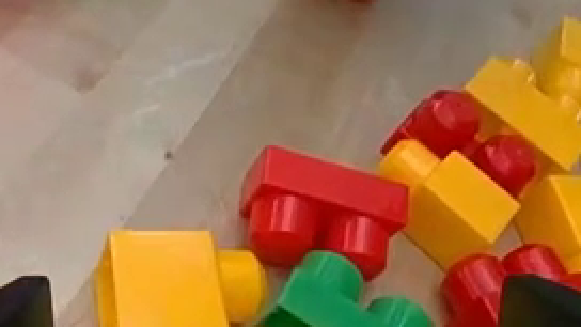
pixel <456, 244> depth value: 31 centimeters
closest between pixel <223, 1> and pixel <312, 251>: Pixel <312, 251>
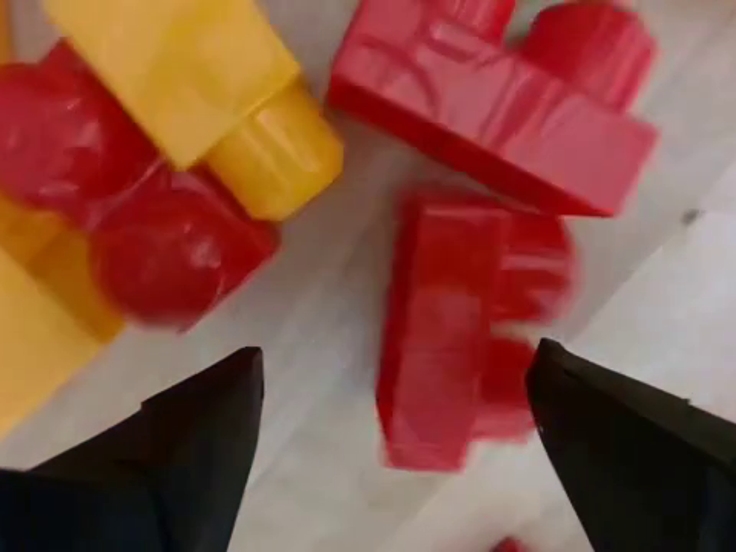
pixel <34, 112> depth value: 9 centimeters
closest between pixel <500, 338> and pixel <390, 51>: Pixel <390, 51>
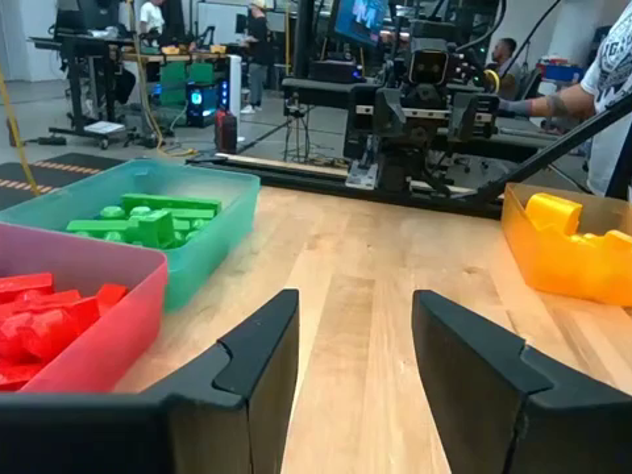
pixel <316, 216> depth value: 65 centimeters
closest between pixel <170, 134> and pixel <184, 279>: Pixel <184, 279>
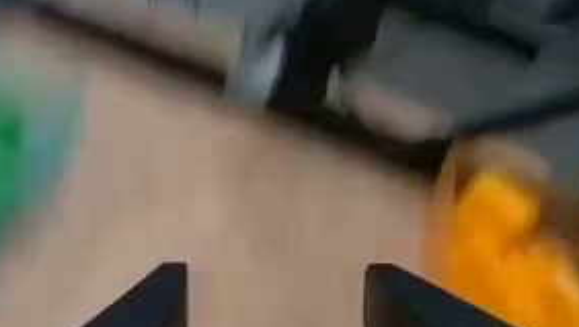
pixel <534, 177> depth value: 75 centimeters
closest between pixel <467, 315> and pixel <185, 239>: Pixel <467, 315>
